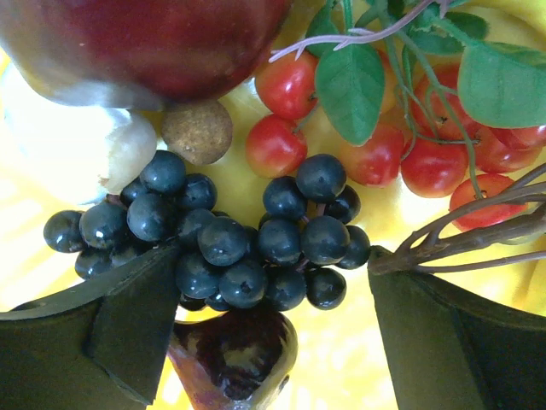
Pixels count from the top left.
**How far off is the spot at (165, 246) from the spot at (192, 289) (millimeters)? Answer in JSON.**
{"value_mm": 21}

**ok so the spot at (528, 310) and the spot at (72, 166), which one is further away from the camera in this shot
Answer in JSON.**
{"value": "spot at (528, 310)"}

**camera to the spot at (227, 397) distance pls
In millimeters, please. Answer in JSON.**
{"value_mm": 115}

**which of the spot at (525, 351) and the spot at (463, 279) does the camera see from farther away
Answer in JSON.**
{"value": "spot at (463, 279)"}

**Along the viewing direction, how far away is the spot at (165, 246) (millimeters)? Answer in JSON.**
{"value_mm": 129}

